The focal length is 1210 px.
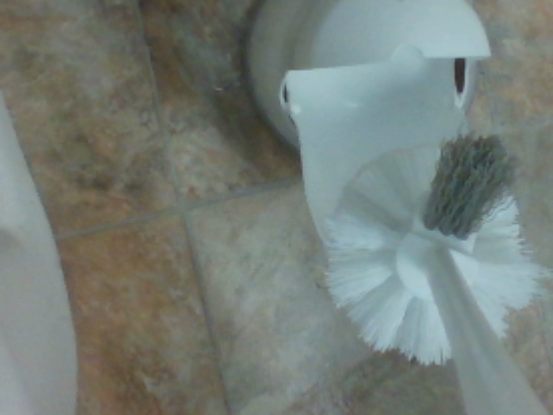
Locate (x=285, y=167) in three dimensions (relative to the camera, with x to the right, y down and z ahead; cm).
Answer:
(0.5, -2.4, 73.7)

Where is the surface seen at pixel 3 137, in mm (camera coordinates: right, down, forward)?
(-158, -41, 713)

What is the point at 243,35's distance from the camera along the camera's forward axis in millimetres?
725

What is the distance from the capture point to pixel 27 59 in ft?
2.37

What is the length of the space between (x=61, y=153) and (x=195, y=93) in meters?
0.09

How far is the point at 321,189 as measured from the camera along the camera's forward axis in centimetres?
61.8

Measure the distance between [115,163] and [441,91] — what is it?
20.9 centimetres

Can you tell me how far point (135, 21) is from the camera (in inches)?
28.44

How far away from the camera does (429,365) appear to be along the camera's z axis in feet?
2.48

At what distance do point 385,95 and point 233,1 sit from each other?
5.45 inches

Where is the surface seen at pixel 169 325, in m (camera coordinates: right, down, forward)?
(-0.064, 0.070, 0.745)

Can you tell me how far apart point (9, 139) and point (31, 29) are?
67 mm

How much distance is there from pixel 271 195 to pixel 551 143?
0.574 ft

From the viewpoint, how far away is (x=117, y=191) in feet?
2.41

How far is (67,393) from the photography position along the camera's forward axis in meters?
0.73

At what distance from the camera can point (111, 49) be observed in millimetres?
724

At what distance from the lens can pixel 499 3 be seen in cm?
72.8

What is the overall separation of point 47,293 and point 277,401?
0.15m
